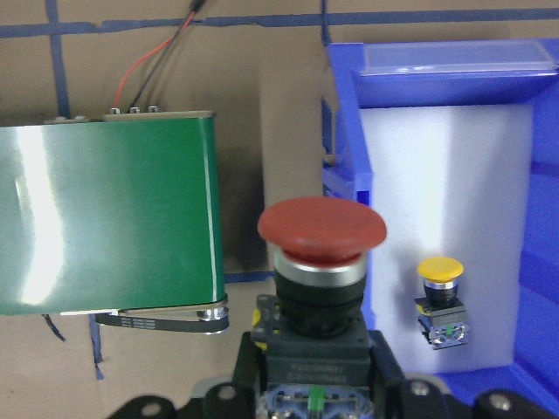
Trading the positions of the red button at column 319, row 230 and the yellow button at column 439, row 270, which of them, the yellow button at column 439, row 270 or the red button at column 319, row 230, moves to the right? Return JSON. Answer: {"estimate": "the red button"}
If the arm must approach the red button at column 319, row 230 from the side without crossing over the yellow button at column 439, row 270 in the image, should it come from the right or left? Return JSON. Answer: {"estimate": "left"}
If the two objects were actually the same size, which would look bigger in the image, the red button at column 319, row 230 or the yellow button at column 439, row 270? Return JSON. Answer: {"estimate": "the red button"}
